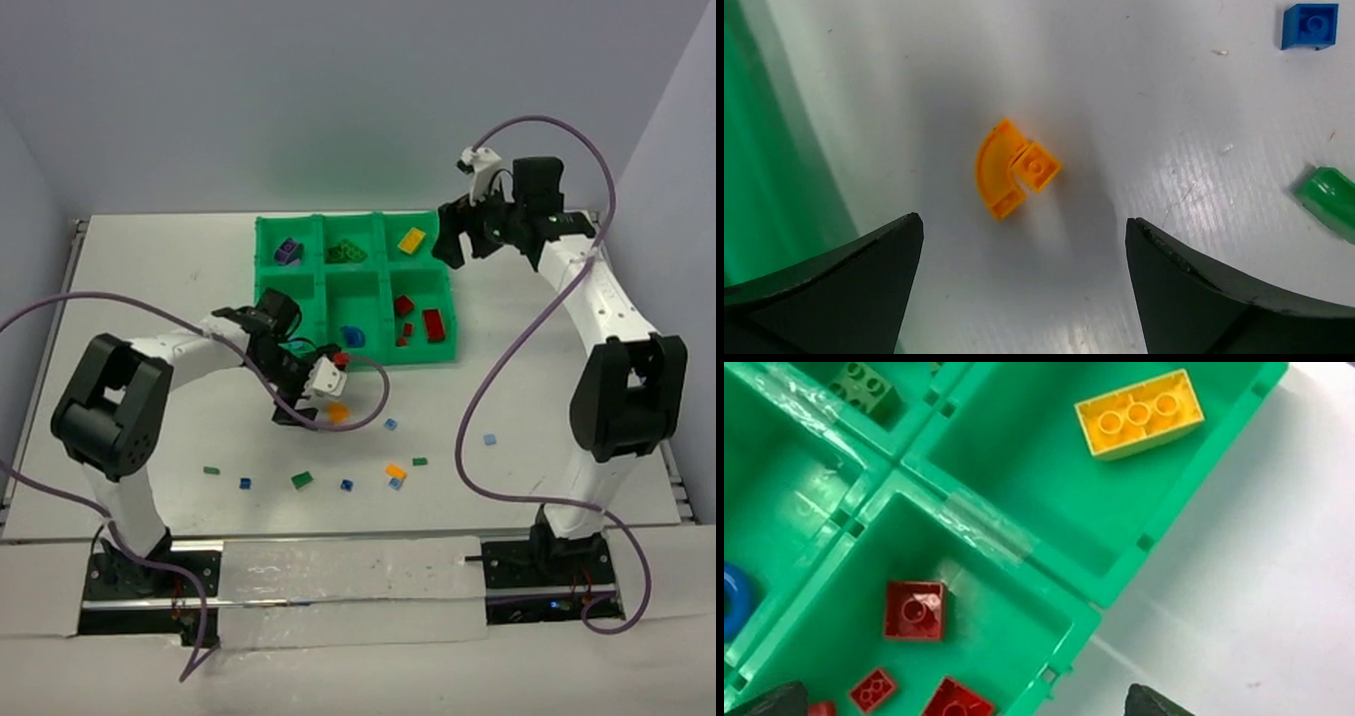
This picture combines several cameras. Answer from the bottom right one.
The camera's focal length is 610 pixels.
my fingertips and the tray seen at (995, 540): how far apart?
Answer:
14.1 centimeters
